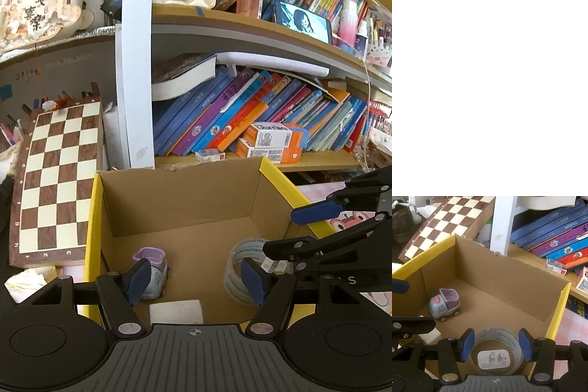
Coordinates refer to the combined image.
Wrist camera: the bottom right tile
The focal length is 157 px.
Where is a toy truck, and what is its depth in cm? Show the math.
Location: (445, 304)
Opposite edges: (439, 291), (449, 315)
Span in the image = √((449 − 439)² + (315 − 291)²) = 26 px
Physical span ≈ 4.9 cm
Distance from the camera = focal length × physical span / span in the image = 157 × 4.9 / 26 = 29.6 cm
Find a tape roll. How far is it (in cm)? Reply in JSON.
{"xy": [494, 341], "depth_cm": 26.9}
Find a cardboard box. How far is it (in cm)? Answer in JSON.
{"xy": [557, 318], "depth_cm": 18.1}
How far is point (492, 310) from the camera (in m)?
0.320
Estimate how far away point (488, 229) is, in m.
0.420
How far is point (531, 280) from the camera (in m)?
0.264
